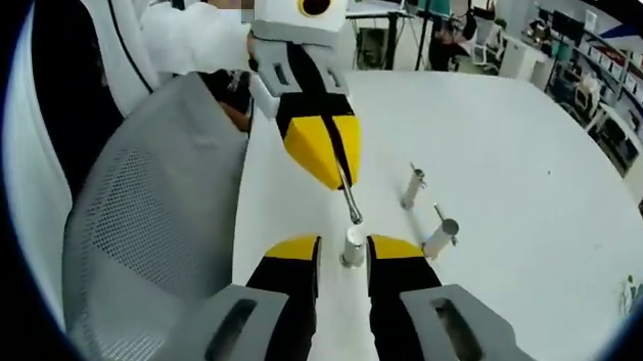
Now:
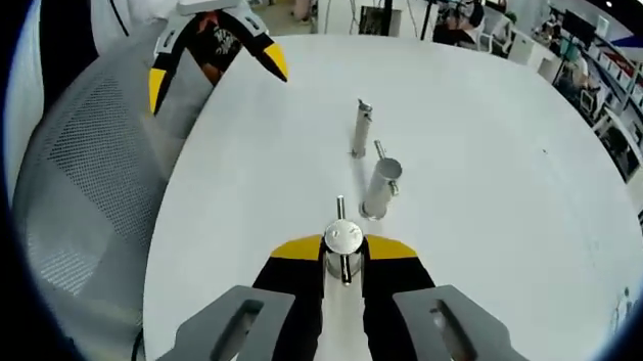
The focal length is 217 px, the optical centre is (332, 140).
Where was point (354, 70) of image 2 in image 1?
[381, 114]
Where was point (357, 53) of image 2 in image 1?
[378, 94]
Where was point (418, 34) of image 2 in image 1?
[417, 53]
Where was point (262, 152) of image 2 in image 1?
[322, 214]
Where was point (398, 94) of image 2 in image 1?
[425, 139]
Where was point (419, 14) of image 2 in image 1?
[418, 35]
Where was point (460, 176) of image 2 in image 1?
[486, 212]
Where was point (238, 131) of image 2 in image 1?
[291, 192]
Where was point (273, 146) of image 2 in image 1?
[331, 206]
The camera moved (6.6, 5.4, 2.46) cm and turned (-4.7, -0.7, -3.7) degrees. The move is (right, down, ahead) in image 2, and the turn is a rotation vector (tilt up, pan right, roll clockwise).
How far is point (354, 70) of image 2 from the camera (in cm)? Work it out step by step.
Same point in image 1: (381, 114)
Lens distortion: small
With the camera's turn undone = (381, 114) rotated by (4.7, 0.7, 3.7) degrees = (387, 99)
Parallax in x = 387 − 354 = 33 px
Pixels from centre = 387 − 332 = 55 px
Depth = (focal length × move right − pixels from centre × move ahead) ÷ parallax = (217 × 6.6 − 55 × 2.46) ÷ 33 = (1432.2 − 135.3) ÷ 33 = 1296.9 ÷ 33 = 39.3 cm
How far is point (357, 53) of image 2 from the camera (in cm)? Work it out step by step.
Same point in image 1: (378, 94)
Lens distortion: small
With the camera's turn undone = (378, 94) rotated by (4.7, 0.7, 3.7) degrees = (385, 78)
Parallax in x = 385 − 357 = 28 px
Pixels from centre = 385 − 332 = 53 px
Depth = (focal length × move right − pixels from centre × move ahead) ÷ parallax = (217 × 6.6 − 53 × 2.46) ÷ 28 = (1432.2 − 130.38) ÷ 28 = 1301.82 ÷ 28 = 46.5 cm
